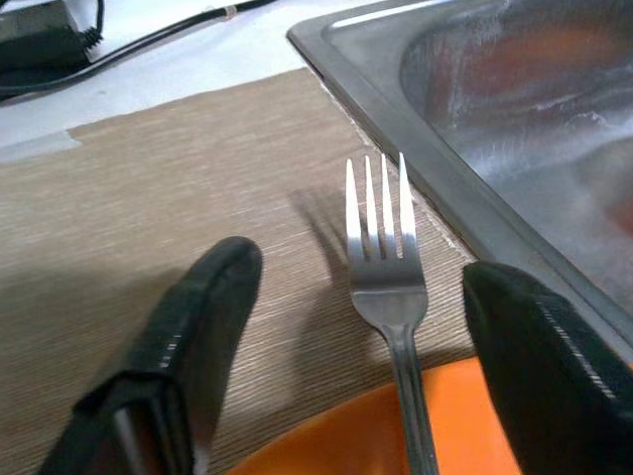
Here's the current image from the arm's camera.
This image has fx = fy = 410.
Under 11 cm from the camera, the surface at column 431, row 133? No
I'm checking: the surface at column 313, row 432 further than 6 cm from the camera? Yes
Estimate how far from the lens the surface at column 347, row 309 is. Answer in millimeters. Approximately 151 mm
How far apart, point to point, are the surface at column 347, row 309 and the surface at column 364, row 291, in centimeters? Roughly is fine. Approximately 1 cm
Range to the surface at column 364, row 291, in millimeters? Approximately 144 mm
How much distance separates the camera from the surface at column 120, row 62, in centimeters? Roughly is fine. Approximately 30 cm
